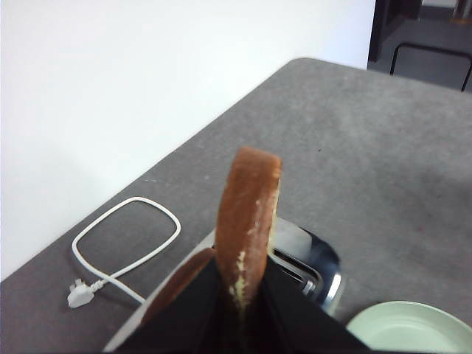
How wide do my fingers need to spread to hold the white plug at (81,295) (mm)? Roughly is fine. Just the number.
36
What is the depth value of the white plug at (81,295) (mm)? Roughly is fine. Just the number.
531
